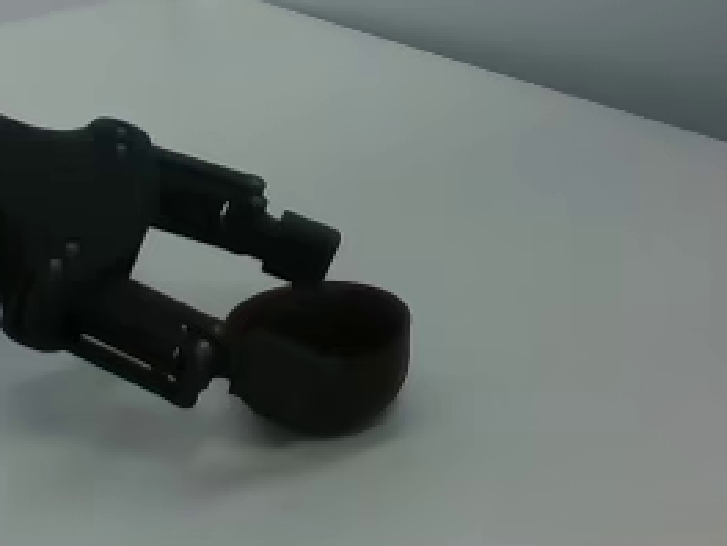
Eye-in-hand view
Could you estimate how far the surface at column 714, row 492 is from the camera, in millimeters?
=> The camera is 424 millimeters from the surface at column 714, row 492.
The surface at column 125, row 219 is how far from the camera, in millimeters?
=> Roughly 419 millimeters.
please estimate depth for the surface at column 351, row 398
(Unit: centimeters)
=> It's roughly 44.3 centimeters from the lens.
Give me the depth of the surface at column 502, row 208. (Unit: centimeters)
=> Approximately 60.6 centimeters.
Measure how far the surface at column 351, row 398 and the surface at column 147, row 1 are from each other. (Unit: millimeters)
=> Around 524 millimeters, point to point.
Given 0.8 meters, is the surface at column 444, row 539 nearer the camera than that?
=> Yes.
